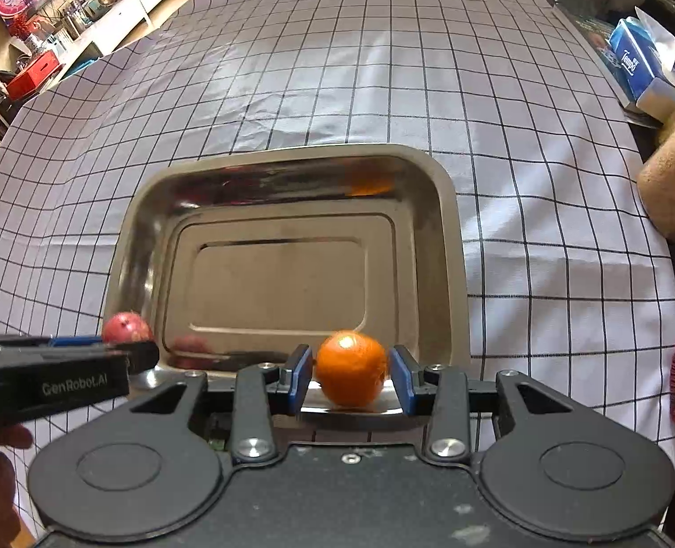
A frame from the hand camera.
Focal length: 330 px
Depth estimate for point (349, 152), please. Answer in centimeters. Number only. 22.4
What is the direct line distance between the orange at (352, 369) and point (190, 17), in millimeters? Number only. 646
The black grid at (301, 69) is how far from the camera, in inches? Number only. 12.4
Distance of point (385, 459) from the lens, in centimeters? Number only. 5.4
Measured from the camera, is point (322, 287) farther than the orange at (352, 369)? yep
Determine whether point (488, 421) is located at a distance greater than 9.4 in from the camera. nope
